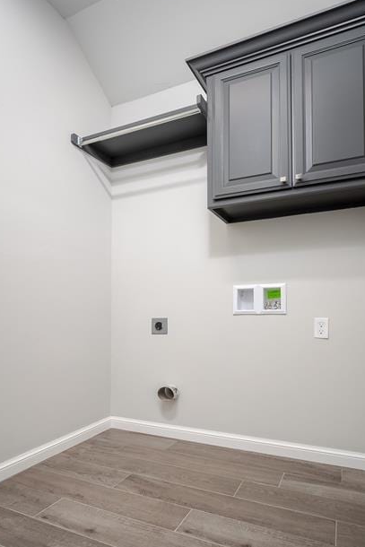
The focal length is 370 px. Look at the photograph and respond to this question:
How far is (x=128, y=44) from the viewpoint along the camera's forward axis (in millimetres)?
2474

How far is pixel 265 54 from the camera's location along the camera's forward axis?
194 centimetres

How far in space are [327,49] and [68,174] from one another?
5.17 feet

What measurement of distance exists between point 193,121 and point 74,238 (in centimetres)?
104

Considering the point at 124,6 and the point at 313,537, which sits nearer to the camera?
the point at 313,537

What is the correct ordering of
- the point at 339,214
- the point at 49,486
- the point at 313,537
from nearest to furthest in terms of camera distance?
the point at 313,537 < the point at 49,486 < the point at 339,214

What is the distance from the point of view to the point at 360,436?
1931 mm

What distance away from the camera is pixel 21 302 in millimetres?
1945

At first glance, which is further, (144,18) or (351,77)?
(144,18)

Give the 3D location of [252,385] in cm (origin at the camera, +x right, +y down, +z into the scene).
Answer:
(42, 68, 220)

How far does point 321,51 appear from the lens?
182 cm

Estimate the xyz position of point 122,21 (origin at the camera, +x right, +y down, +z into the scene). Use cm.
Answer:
(-38, -158, 237)

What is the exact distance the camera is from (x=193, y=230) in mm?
2462

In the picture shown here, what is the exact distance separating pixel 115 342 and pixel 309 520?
166cm

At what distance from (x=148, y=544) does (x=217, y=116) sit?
79.2 inches

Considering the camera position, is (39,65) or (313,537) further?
(39,65)

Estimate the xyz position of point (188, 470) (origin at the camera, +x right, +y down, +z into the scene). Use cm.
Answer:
(3, 103, 189)

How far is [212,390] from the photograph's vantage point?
2.31 metres

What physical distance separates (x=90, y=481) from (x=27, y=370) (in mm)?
655

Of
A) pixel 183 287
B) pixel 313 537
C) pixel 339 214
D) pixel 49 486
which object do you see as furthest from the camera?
pixel 183 287

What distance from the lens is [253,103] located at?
77.4 inches

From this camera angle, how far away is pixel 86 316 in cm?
244

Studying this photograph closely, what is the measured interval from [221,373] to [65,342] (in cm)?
100
